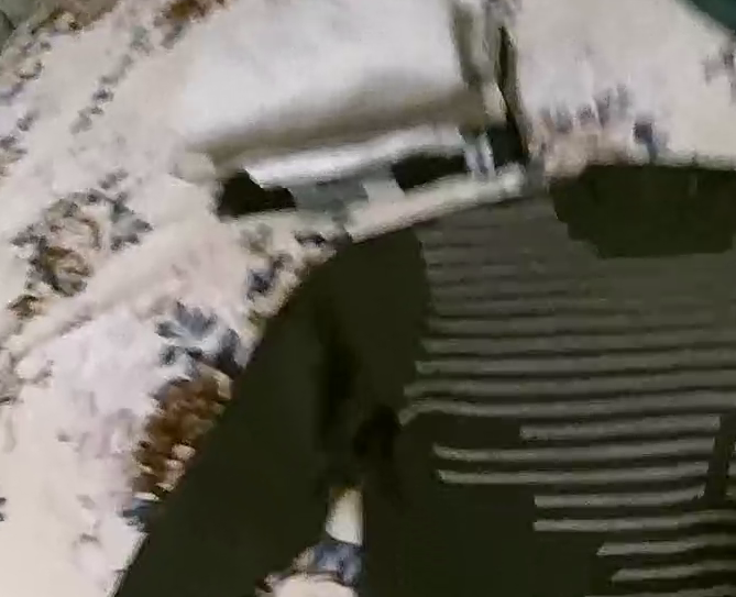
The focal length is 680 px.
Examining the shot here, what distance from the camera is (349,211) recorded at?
579mm

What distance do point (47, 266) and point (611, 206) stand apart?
575 millimetres

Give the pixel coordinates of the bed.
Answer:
[28,312]

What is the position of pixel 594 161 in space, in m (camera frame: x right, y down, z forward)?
(0.185, -0.121, 0.534)

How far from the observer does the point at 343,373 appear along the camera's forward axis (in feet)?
1.606

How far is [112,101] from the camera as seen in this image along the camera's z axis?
0.806 meters

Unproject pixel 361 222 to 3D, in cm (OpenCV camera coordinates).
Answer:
(-0.6, -6.5, 56.9)

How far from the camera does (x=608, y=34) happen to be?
0.610m

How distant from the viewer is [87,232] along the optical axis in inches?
27.01

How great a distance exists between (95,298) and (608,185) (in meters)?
0.486

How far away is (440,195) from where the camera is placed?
0.559 m

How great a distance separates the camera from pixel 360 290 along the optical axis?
1.732 ft

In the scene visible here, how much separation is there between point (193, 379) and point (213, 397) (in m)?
0.031

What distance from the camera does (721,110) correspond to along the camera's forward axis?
53.1 cm

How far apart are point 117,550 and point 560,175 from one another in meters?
0.475
